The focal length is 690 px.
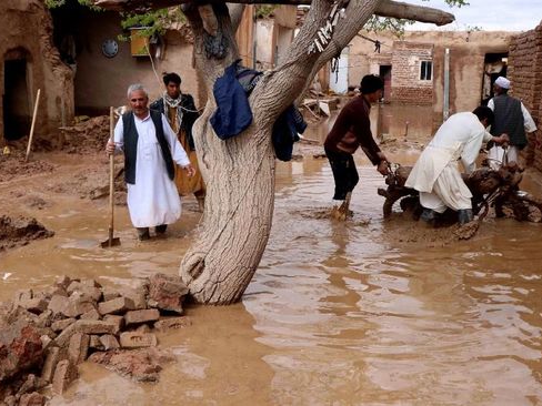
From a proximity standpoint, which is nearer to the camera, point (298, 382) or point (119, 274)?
point (298, 382)

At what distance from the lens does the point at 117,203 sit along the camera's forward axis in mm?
8866

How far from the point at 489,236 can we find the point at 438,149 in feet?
3.56

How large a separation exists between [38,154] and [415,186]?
786 centimetres

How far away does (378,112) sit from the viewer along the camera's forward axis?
28.0 m

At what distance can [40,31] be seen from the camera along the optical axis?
12.9 meters

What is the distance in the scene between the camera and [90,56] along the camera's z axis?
53.4ft

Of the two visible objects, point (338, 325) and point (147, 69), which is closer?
point (338, 325)

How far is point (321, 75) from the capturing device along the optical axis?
32.6m

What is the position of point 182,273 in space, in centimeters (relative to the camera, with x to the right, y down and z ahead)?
(-68, 54, 525)

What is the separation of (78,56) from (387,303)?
1305 centimetres

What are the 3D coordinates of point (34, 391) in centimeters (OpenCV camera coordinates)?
(-132, 105, 379)

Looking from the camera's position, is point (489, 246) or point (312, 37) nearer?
point (312, 37)

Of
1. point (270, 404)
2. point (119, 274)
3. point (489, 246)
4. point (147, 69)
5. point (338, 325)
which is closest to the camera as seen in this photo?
point (270, 404)

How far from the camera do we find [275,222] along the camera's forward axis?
8.11 metres

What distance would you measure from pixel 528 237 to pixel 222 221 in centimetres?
383

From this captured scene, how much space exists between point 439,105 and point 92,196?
12.1 meters

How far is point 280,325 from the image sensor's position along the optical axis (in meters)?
4.85

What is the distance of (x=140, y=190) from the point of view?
7.01 metres

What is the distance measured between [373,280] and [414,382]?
2015 mm

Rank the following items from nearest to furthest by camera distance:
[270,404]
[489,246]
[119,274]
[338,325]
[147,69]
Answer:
[270,404]
[338,325]
[119,274]
[489,246]
[147,69]

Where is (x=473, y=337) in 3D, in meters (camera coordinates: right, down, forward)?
(1.36, 0.91, 4.66)

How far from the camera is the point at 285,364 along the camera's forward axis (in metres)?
4.19
